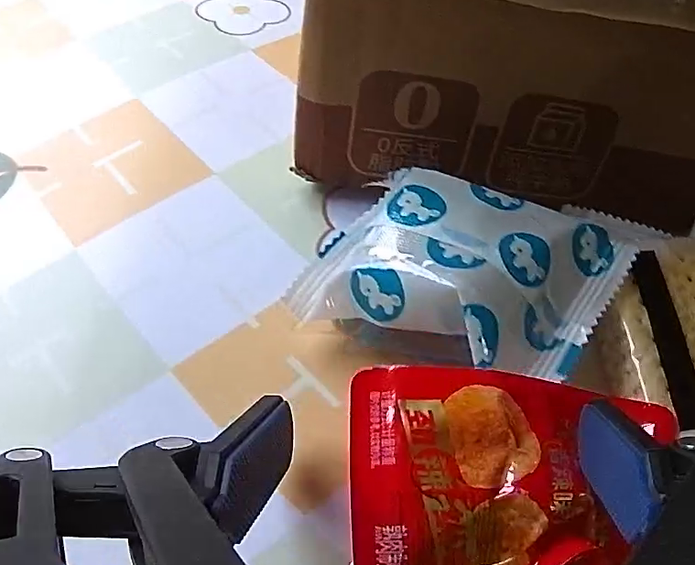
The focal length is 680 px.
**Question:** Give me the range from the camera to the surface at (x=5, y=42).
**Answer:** 267 millimeters.

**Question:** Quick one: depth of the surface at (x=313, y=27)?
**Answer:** Close to 178 millimeters.

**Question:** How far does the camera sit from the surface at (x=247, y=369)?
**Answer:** 188 millimeters.

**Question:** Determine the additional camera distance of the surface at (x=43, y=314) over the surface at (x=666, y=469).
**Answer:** 98 millimeters behind.

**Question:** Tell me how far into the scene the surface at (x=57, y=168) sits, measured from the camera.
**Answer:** Maybe 225 millimeters.

